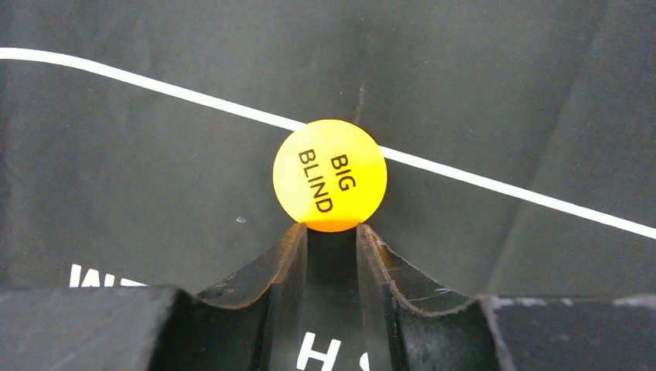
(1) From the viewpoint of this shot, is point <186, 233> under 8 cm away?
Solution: no
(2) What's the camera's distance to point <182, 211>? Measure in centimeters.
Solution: 15.3 cm
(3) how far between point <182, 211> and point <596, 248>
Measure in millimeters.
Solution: 188 mm
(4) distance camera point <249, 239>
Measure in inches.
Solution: 6.1 in
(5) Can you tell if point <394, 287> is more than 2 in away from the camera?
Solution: yes
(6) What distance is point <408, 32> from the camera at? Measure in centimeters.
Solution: 13.4 cm
